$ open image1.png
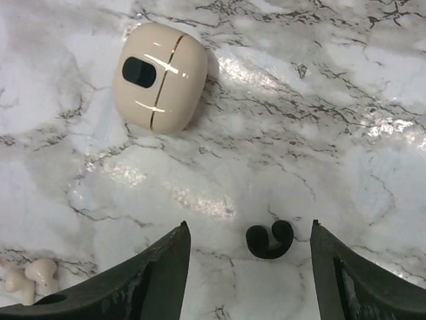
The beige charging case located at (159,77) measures 1.7 inches across.
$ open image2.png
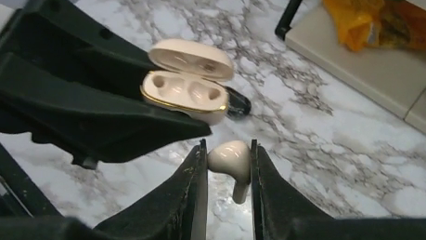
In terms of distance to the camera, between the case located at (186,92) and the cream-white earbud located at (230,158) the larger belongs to the case.
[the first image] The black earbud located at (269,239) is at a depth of 7.9 inches.
